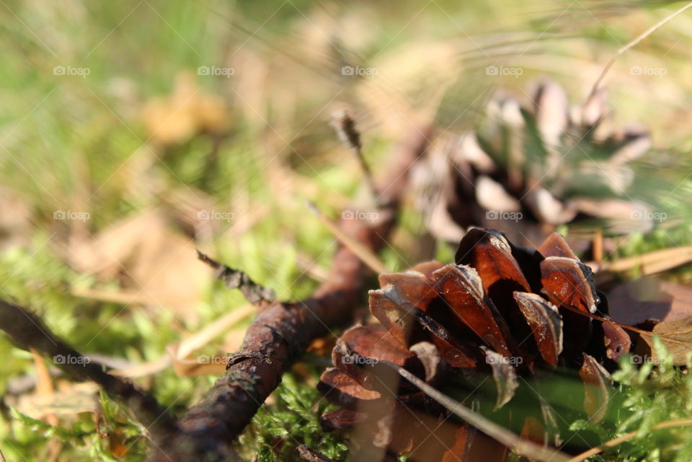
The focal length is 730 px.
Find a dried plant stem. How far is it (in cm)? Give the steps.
Position in the image: (350, 242)
Edges: (308, 205), (388, 272)
Size in the image = √((388 − 308)² + (272 − 205)²) = 104 px
True size ≈ 1.8 cm
Depth = focal length × true size / size in the image = 730 × 1.8 / 104 = 12.6 cm
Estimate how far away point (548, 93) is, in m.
0.137
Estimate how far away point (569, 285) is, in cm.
9.3
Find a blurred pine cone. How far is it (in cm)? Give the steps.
Position in the image: (535, 170)
Edges: (416, 187), (647, 150)
Size in the image = √((647 − 416)² + (187 − 150)²) = 234 px
True size ≈ 4.2 cm
Depth = focal length × true size / size in the image = 730 × 4.2 / 234 = 13.1 cm
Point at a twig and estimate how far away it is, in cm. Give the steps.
Position in the image: (353, 144)
Edges: (338, 111), (377, 199)
Size in the image = √((377 − 338)² + (199 − 111)²) = 96 px
True size ≈ 1.5 cm
Depth = focal length × true size / size in the image = 730 × 1.5 / 96 = 11.4 cm
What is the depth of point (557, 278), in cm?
9.3
